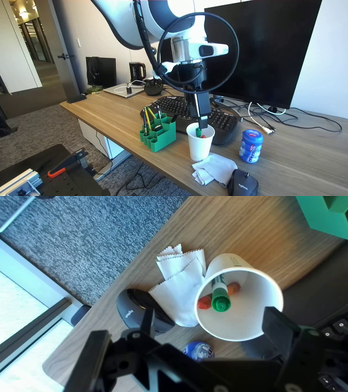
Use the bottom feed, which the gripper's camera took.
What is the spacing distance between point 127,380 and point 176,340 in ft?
0.55

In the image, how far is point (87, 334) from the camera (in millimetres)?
407

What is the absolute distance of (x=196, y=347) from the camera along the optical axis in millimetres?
344

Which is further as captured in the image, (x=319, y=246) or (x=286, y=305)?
(x=286, y=305)

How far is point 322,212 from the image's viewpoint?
0.671 feet

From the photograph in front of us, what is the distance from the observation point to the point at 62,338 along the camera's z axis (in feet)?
4.47

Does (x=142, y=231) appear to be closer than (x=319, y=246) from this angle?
No

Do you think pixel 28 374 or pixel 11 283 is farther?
pixel 11 283

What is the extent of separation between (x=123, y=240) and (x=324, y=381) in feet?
3.34

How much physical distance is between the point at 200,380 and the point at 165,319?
10.21 inches

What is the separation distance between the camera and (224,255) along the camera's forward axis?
272 mm

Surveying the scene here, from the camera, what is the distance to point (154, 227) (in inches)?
40.43

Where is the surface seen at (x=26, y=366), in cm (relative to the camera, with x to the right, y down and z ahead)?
(-85.7, 42.4, 116.4)

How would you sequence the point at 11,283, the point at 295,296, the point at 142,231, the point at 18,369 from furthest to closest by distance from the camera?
the point at 11,283 > the point at 18,369 > the point at 142,231 > the point at 295,296

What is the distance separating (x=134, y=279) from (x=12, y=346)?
92.5 cm

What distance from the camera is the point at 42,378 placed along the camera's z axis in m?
1.22

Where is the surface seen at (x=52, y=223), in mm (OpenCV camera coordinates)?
(-659, -385, 1092)

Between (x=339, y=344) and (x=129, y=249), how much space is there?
3.537 feet

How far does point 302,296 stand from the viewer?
0.924 feet

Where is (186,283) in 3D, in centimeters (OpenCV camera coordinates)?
(2.0, -1.7, 30.5)

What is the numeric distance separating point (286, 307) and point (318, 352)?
224 mm

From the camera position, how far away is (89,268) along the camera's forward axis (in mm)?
1178

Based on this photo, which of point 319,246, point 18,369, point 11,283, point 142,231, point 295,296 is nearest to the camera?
point 319,246
